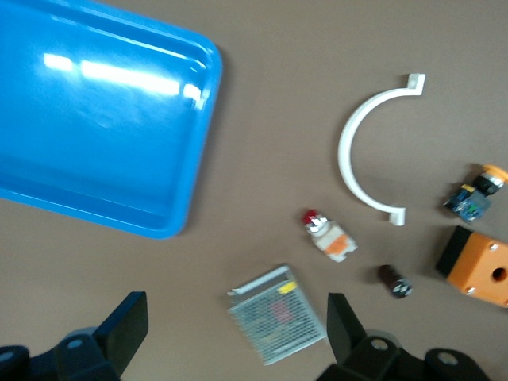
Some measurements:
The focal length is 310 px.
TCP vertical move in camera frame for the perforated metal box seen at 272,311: down
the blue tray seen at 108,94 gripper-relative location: 183 mm left, 170 mm up, 250 mm forward
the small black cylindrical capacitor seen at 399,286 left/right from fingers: 205 mm right
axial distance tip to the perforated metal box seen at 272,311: 259 mm
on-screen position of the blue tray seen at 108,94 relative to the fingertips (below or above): above
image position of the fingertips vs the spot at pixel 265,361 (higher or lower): higher
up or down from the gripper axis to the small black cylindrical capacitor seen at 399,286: down
